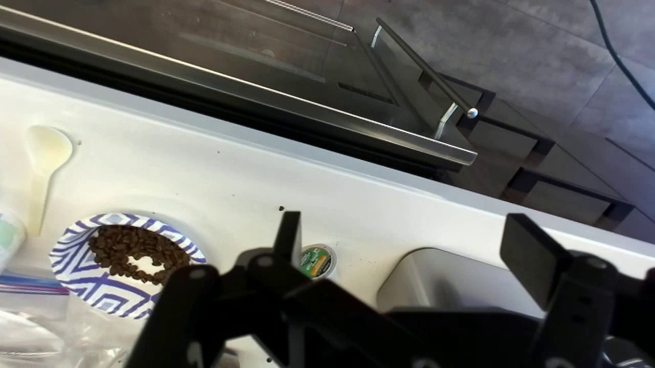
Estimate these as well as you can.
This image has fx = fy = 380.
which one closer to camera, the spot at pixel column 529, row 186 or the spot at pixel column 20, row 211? spot at pixel column 20, row 211
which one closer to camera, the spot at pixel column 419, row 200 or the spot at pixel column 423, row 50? spot at pixel column 419, row 200
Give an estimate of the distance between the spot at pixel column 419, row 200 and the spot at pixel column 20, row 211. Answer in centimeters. 40.1
